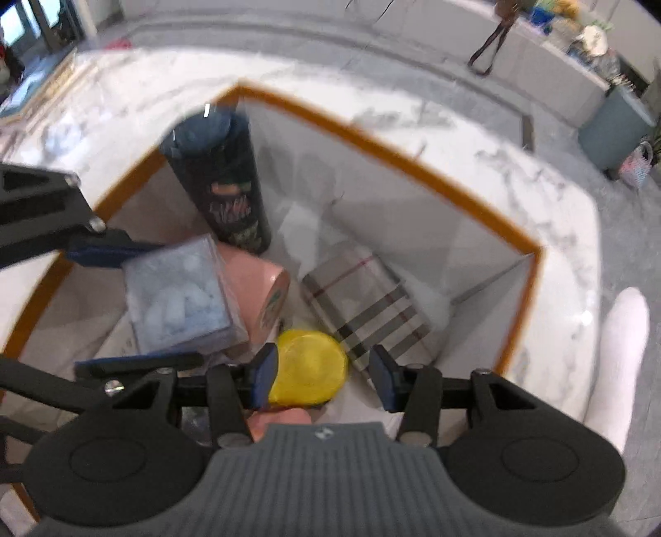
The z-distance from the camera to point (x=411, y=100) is 0.274 metres.
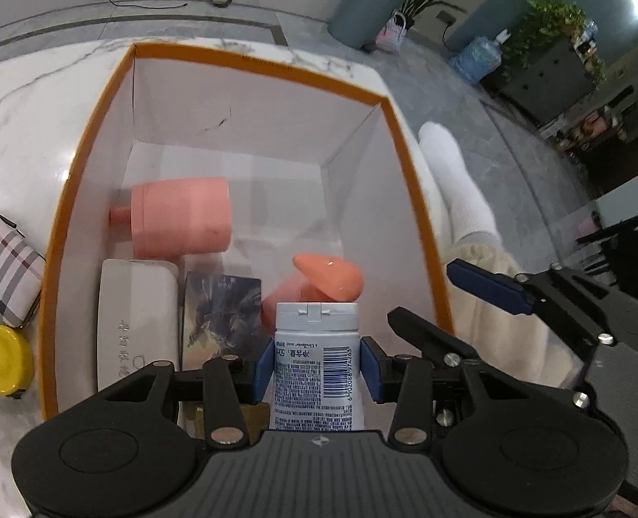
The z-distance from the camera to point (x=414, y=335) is 0.142 metres.
